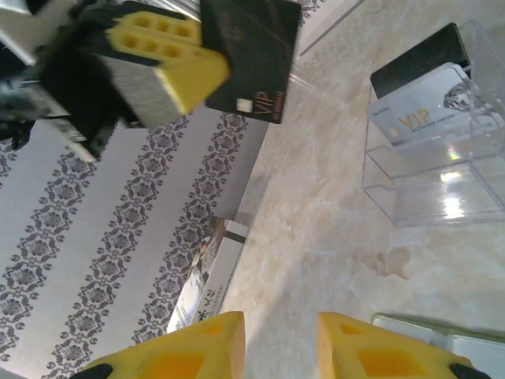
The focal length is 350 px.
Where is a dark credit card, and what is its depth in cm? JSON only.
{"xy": [249, 25], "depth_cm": 17.8}
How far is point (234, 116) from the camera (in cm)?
84.5
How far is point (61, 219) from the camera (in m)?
0.686
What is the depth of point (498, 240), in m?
0.218
